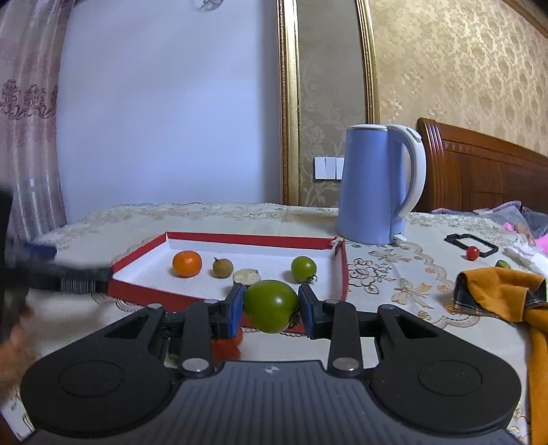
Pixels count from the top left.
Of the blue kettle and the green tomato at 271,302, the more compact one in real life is the green tomato.
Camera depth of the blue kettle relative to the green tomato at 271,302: farther.
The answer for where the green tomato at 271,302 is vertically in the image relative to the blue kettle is down.
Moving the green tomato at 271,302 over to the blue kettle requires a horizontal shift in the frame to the right.
